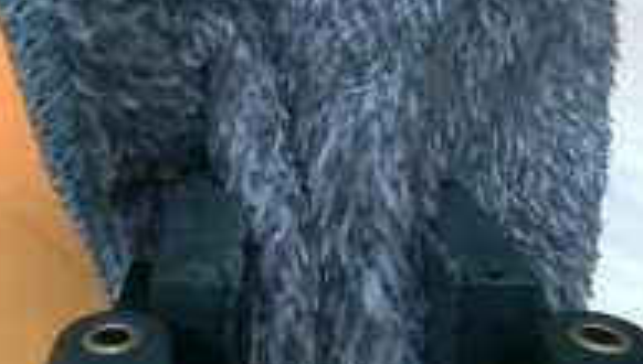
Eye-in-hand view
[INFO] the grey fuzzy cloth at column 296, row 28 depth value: 92 mm.
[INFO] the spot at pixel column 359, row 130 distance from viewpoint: 88 mm.
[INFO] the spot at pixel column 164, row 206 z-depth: 97 mm.
